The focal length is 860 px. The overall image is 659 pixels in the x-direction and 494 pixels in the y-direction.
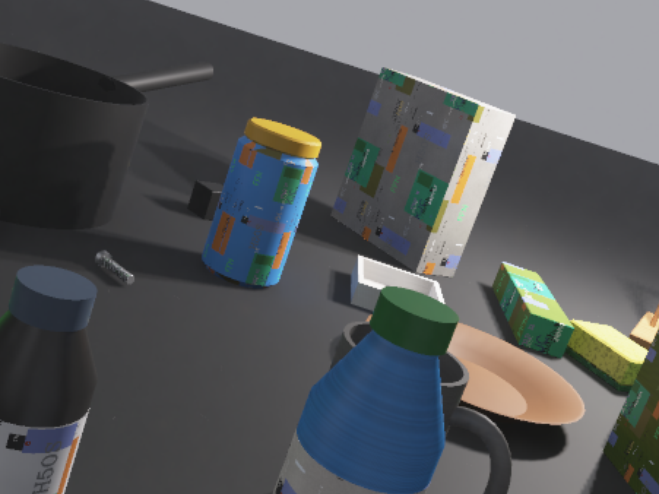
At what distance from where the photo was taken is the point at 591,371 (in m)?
0.855

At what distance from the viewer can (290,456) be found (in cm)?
32.8

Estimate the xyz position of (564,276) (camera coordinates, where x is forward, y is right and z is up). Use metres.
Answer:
(1.249, 0.335, -0.042)

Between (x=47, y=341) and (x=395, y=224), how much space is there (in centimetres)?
73.5

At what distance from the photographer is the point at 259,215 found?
0.724m

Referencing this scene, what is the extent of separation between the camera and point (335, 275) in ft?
2.864

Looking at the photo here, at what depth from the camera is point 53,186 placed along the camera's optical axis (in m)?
0.706

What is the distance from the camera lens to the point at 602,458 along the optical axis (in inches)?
25.91

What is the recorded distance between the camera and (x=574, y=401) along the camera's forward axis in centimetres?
69.4

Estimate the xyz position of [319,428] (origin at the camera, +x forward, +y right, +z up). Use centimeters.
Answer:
(31.3, -0.4, -6.5)

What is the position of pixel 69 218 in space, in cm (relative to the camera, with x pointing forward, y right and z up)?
(73.0, -22.2, 2.4)

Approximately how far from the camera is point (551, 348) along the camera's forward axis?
33.82 inches

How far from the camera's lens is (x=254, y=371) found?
592 millimetres
